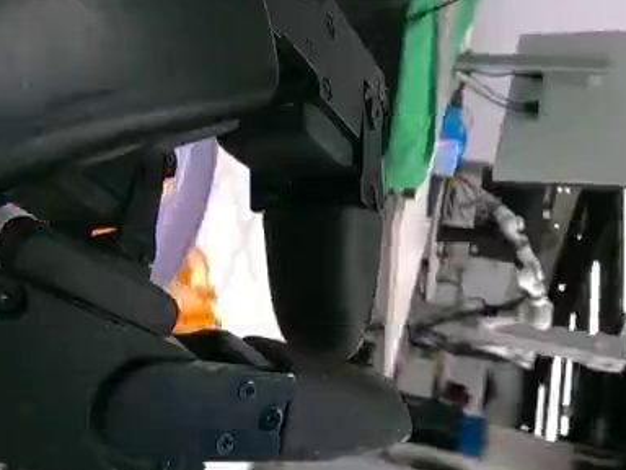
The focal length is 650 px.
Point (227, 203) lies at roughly 54cm from the camera.
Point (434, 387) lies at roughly 504cm from the camera.
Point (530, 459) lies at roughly 445cm from the camera.
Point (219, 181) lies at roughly 52cm from the camera.
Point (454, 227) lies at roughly 205cm from the camera.
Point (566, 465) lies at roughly 437cm from the camera.
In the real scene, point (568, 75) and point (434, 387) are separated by 402cm, point to point.
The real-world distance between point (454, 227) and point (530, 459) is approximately 308cm.
